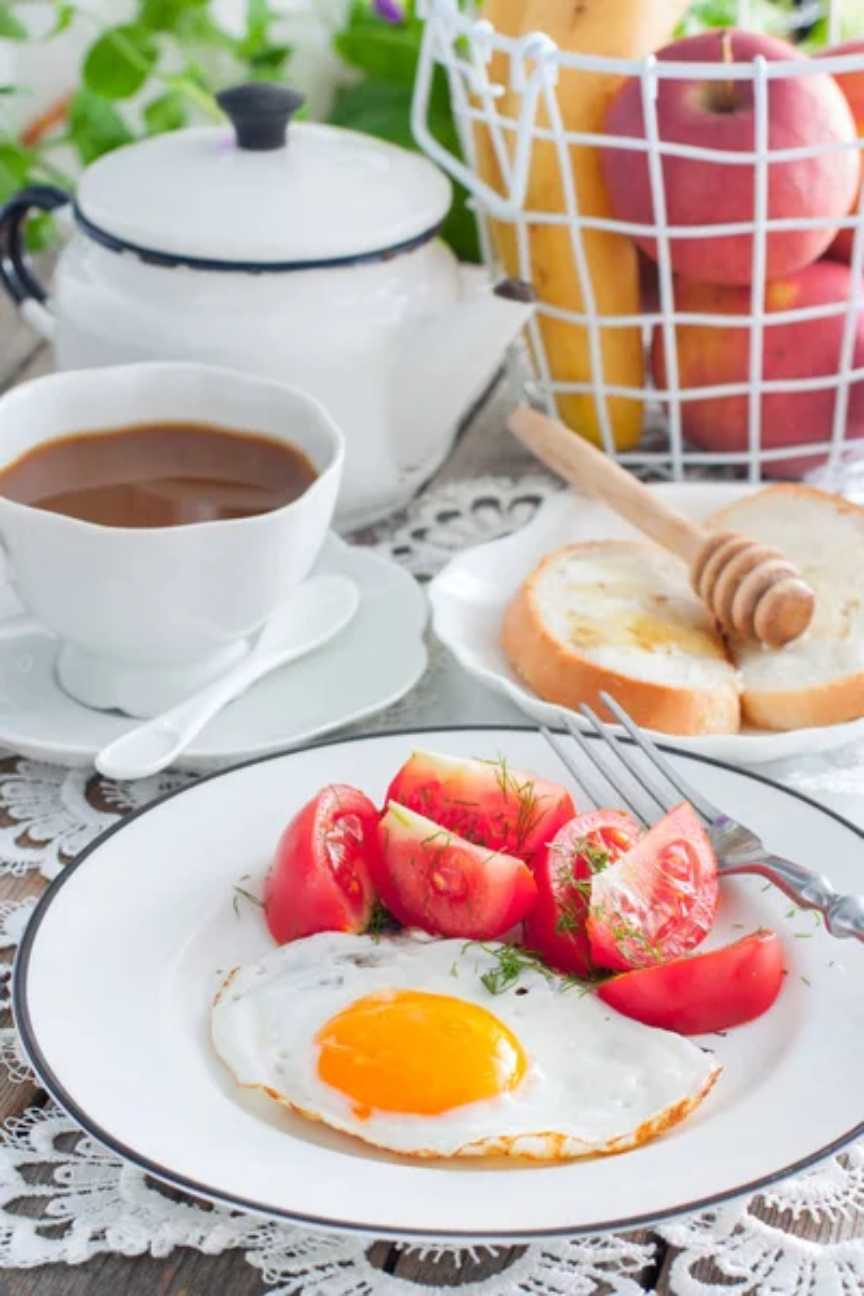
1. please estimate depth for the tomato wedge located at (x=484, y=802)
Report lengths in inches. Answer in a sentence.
From where the picture was taken, the tomato wedge located at (x=484, y=802) is about 26.2 inches away.
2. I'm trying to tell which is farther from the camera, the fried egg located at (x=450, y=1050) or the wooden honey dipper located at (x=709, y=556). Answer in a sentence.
Depth comparison of the fried egg located at (x=450, y=1050) and the wooden honey dipper located at (x=709, y=556): the farther is the wooden honey dipper.
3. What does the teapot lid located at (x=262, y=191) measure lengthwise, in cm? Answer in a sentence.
Measured along its longest side, the teapot lid located at (x=262, y=191) is about 12.1 centimetres.
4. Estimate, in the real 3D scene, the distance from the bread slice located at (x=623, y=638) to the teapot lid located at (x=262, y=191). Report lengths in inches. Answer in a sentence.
Between the bread slice located at (x=623, y=638) and the teapot lid located at (x=262, y=191), the distance is 7.7 inches.
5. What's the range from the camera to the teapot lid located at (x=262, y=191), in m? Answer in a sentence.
The z-distance from the camera to the teapot lid located at (x=262, y=191) is 0.834 metres.
